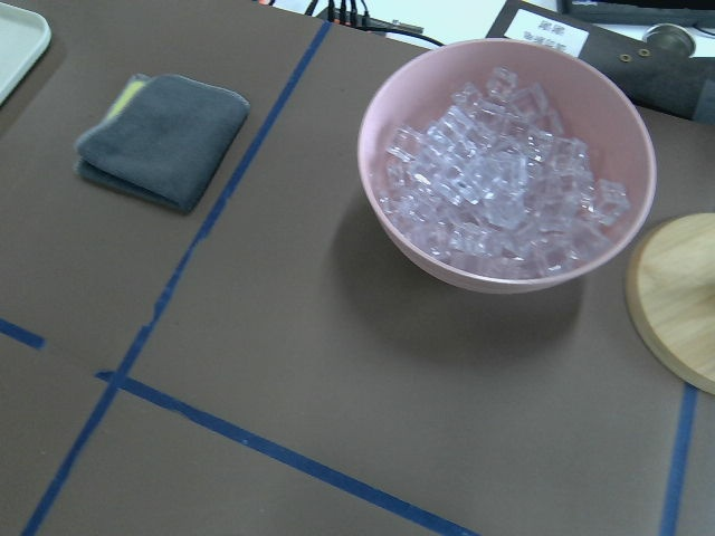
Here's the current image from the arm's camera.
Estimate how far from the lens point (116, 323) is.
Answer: 0.415 m
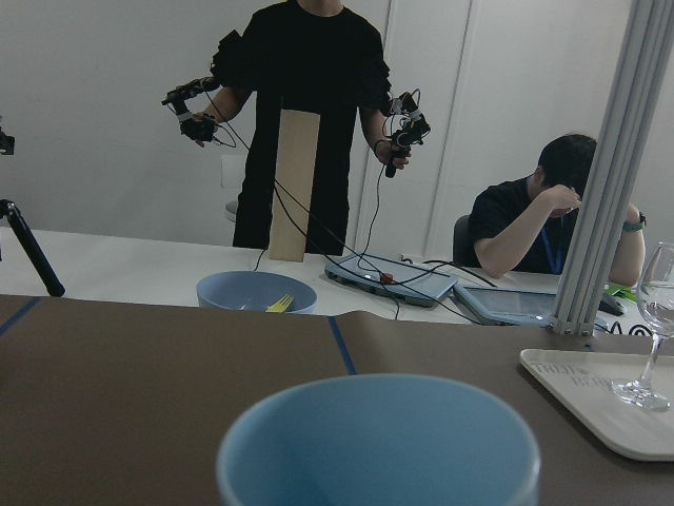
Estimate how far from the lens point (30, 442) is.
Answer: 0.380 m
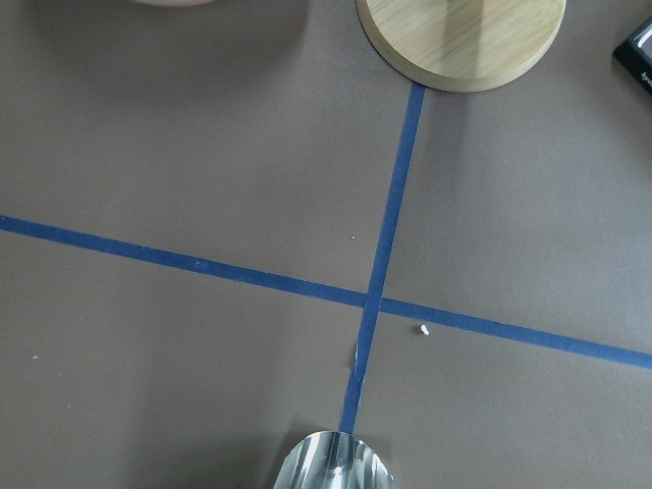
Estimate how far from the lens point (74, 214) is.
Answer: 0.321 m
